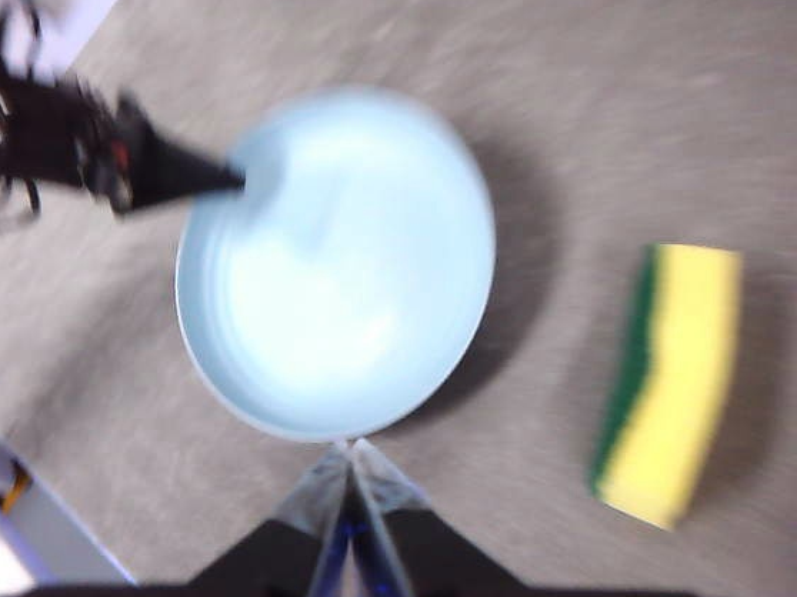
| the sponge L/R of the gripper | right |
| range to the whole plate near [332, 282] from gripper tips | 27.2 centimetres |
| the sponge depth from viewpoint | 23.6 centimetres |
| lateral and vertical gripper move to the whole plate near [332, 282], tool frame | left by 1.1 centimetres / down by 4.0 centimetres |
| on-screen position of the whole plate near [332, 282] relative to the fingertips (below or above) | above |
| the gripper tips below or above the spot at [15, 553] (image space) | above |
